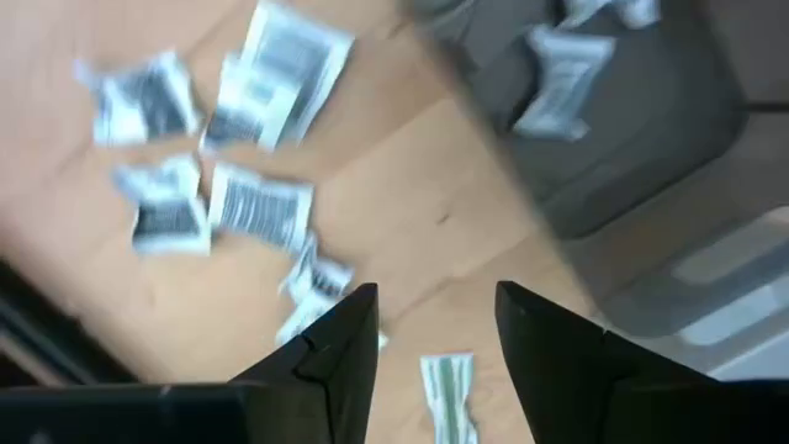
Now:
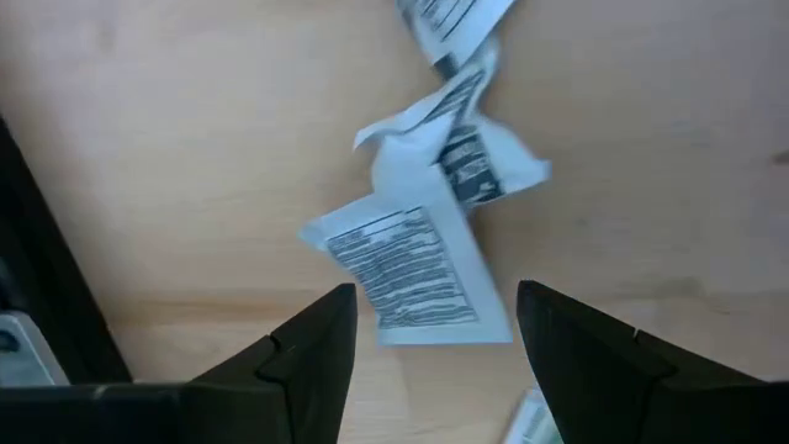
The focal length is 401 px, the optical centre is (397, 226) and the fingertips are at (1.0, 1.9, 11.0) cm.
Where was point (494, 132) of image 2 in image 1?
[326, 266]
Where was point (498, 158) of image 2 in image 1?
[332, 277]
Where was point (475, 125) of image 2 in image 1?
[318, 265]
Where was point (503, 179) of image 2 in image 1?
[338, 285]
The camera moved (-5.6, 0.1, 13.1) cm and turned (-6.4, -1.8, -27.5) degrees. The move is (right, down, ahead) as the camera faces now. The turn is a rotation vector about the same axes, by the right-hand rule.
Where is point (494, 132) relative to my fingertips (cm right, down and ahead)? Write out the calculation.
Same point in image 1: (326, 266)
Lens distortion: small
Without the rotation = (326, 266) rotated by (6.4, 1.8, 27.5) degrees = (339, 189)
Shift in x = 339 - 494 = -155 px
Pixels from centre = 339 - 397 = -58 px
Depth = (focal length · move right - pixels from centre · move ahead) / shift = (401 · (-5.6) - (-58) · 13.1) / (-155) = (-2245.6 - (-759.8)) / (-155) = -1485.8 / (-155) = 9.6 cm
Right of the camera = (x - centre x) · depth / focal length = (494 - 397) · 9.6 / 401 = 2.3 cm
Down from the camera = (y - centre y) · depth / focal length = (132 - 226) · 9.6 / 401 = -2.3 cm
Offset = (right, down, depth) - fingertips = (2.3, -2.3, 9.6) - (1.0, 1.9, 11.0) = (1.3, -4.2, -1.4) cm
Is that point where the fingertips would close? no
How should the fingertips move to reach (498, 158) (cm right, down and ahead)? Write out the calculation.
Same point in image 1: (332, 277)
Lens distortion: small
Without the rotation = (332, 277) rotated by (6.4, 1.8, 27.5) degrees = (339, 201)
Shift in x = 339 - 498 = -159 px
Pixels from centre = 339 - 397 = -58 px
Depth = (focal length · move right - pixels from centre · move ahead) / shift = (401 · (-5.6) - (-58) · 13.1) / (-159) = (-2245.6 - (-759.8)) / (-159) = -1485.8 / (-159) = 9.3 cm
Right of the camera = (x - centre x) · depth / focal length = (498 - 397) · 9.3 / 401 = 2.3 cm
Down from the camera = (y - centre y) · depth / focal length = (158 - 226) · 9.3 / 401 = -1.6 cm
Offset = (right, down, depth) - fingertips = (2.3, -1.6, 9.3) - (1.0, 1.9, 11.0) = (1.3, -3.5, -1.7) cm
Is that point where the fingertips would close? no
